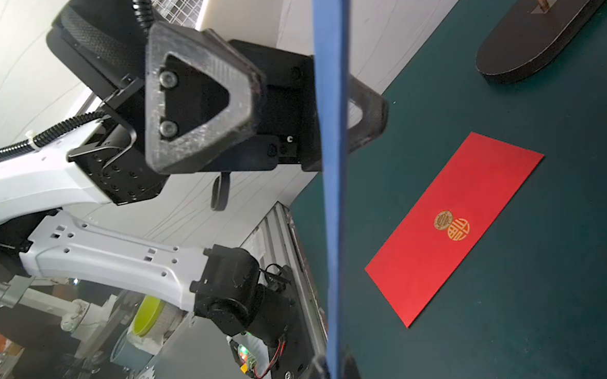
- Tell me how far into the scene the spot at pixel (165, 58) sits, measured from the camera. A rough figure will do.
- 17 cm
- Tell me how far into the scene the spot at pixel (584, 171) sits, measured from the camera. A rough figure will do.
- 29 cm
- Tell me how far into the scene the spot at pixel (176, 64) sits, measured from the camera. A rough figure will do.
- 18 cm
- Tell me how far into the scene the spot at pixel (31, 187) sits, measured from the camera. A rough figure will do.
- 32 cm
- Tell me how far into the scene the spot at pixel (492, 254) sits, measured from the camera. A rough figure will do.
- 31 cm
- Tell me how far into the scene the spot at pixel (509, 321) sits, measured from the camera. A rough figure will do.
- 28 cm
